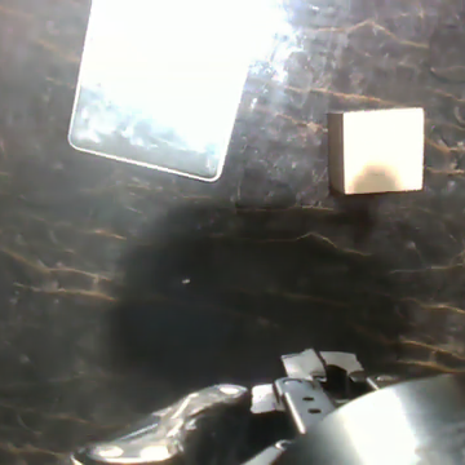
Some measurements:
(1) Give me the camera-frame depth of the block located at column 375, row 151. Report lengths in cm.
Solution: approx. 36.2 cm
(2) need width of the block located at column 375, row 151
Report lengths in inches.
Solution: approx. 2.4 in
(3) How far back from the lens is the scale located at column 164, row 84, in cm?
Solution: approx. 39.3 cm
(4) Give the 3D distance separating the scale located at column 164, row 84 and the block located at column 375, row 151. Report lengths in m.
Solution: approx. 0.145 m
